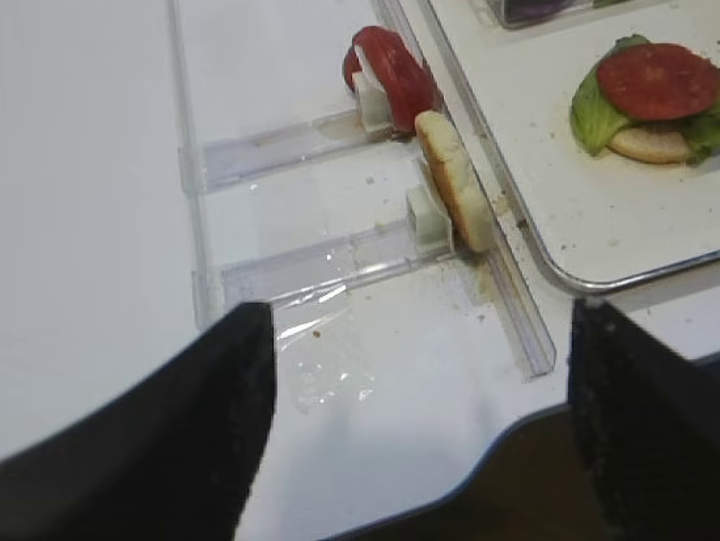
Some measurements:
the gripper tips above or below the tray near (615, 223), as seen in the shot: below
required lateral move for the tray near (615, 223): right
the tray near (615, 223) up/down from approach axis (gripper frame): down by 9 centimeters
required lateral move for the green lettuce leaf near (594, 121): right
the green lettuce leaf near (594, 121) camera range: 42 centimeters
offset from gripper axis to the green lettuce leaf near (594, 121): right by 12 centimeters, then down by 4 centimeters
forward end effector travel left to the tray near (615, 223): 25 centimeters
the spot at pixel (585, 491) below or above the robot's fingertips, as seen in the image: below
